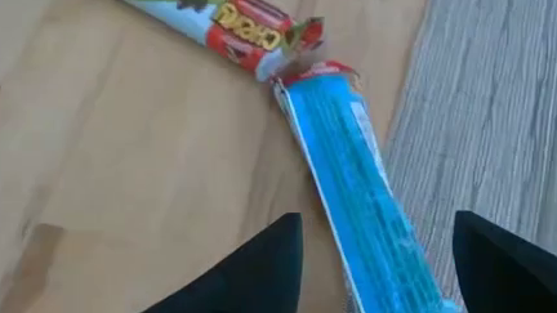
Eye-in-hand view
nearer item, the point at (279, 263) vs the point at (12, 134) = point at (279, 263)
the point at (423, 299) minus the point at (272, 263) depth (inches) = 2.4
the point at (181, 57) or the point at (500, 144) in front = point at (500, 144)
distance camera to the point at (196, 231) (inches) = 7.0
